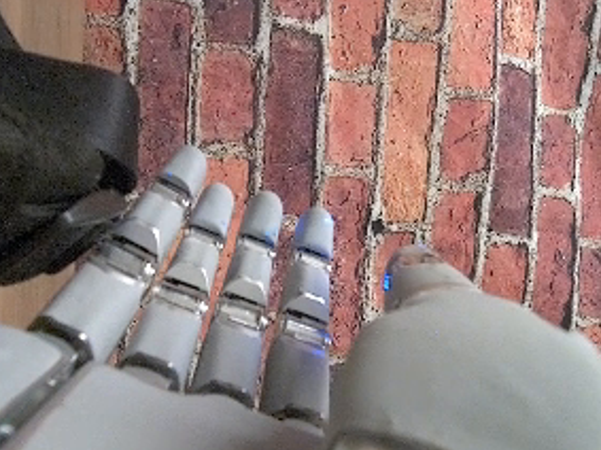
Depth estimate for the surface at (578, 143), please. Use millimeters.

629

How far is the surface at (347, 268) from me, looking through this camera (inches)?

21.7

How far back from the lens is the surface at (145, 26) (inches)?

19.7

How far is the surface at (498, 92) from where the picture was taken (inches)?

23.4

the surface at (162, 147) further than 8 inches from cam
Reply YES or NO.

YES.

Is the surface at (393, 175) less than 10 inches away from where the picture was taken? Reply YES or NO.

NO.

